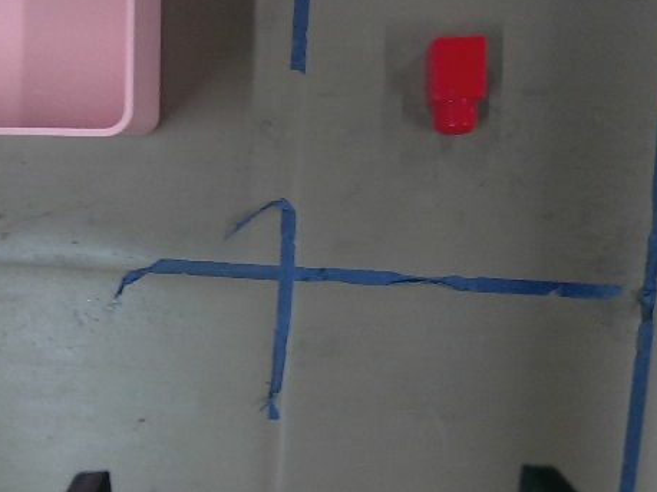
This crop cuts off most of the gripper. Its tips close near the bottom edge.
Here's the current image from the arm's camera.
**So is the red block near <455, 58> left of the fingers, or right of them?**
For the red block near <455, 58>, it's right.

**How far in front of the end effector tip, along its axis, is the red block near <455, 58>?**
About 258 millimetres.

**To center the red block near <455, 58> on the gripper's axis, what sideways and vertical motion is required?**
You'd move 103 millimetres right and 142 millimetres up.

